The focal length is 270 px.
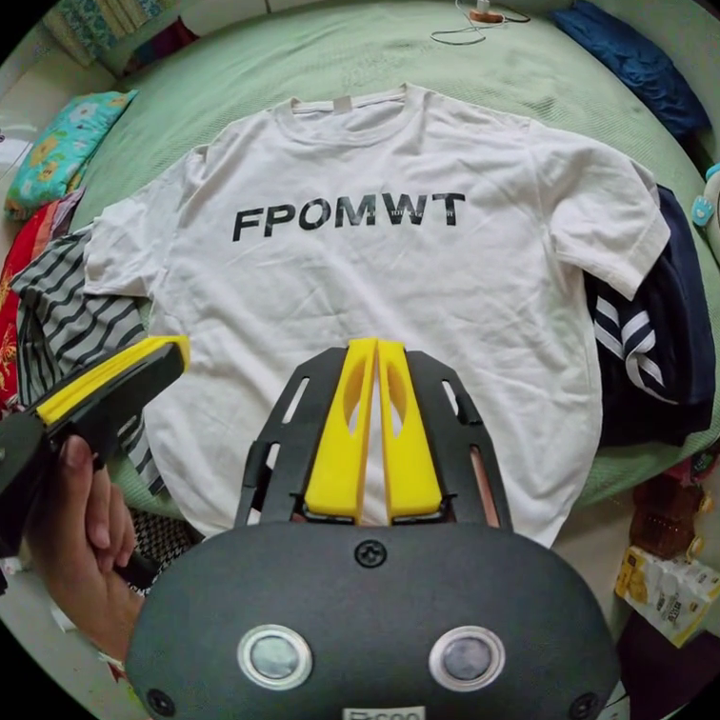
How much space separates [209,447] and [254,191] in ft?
1.255

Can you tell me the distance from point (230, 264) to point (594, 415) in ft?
1.673

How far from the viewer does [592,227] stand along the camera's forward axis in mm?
205

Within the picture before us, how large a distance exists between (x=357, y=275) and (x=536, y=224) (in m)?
0.249

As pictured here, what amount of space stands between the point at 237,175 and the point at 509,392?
51.5 centimetres

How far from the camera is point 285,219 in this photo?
34.1 centimetres

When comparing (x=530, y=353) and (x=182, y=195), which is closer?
(x=530, y=353)

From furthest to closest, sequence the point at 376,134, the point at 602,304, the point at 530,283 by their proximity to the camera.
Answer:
1. the point at 376,134
2. the point at 530,283
3. the point at 602,304

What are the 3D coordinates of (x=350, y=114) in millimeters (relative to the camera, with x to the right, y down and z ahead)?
(-25, -417, 339)

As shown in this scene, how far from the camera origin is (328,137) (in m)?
0.337

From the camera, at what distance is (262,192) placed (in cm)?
34.7

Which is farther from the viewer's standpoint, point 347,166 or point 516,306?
point 347,166

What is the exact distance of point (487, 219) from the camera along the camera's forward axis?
290 millimetres

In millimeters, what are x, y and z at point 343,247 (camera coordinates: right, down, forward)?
(-23, -144, 323)

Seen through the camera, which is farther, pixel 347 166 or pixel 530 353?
pixel 347 166

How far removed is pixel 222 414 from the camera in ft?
1.093

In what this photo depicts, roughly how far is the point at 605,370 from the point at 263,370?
0.410m

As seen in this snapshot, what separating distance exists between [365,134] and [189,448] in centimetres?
54.3

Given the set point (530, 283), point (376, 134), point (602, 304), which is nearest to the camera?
point (602, 304)

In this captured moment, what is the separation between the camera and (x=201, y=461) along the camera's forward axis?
331 mm

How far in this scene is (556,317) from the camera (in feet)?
0.863

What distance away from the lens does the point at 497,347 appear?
0.924 feet

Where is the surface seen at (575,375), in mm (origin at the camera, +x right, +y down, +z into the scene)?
(246, 20, 242)
